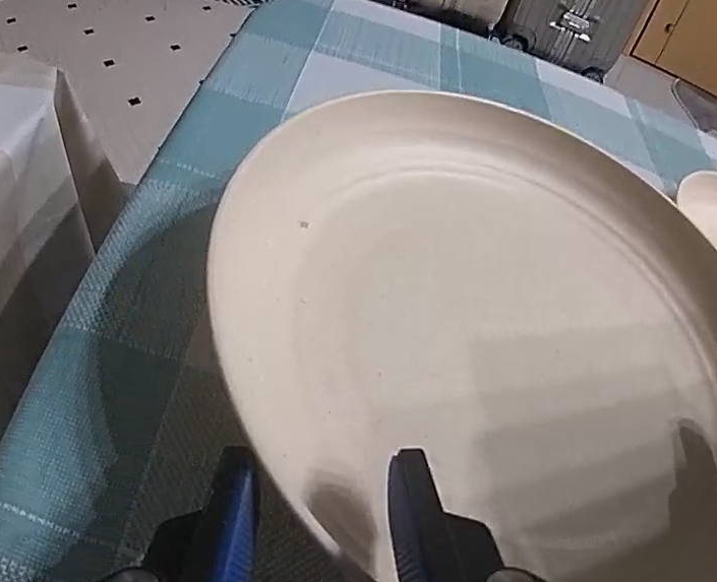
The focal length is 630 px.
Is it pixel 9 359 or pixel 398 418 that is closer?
pixel 398 418

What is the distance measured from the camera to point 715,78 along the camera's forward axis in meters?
2.035

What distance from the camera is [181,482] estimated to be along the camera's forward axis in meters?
0.157

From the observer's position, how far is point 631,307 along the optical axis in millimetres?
221

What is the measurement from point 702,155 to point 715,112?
201.2cm

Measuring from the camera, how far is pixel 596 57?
1.574 metres

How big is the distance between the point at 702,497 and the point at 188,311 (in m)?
0.181

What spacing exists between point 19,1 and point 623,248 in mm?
1544

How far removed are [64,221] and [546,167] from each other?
37.5 cm

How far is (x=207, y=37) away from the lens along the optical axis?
51.63 inches

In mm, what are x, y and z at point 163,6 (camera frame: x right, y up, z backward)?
(-475, 711, -1377)

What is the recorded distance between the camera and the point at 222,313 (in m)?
0.145

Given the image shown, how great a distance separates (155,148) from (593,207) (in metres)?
0.921

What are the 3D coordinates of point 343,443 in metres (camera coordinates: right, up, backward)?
(-0.004, -0.039, -0.156)

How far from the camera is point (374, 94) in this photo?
214mm

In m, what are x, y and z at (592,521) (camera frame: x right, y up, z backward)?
(0.069, -0.066, -0.163)

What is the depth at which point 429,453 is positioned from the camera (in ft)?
0.532

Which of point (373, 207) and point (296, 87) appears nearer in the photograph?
point (373, 207)

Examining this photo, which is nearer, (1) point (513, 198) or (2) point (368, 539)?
(2) point (368, 539)

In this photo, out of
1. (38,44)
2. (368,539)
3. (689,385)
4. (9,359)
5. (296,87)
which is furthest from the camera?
(38,44)

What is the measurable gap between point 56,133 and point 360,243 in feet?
1.055

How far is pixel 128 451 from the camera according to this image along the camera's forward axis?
0.518 ft

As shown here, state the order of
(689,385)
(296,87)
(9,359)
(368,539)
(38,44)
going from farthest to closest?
(38,44)
(9,359)
(296,87)
(689,385)
(368,539)
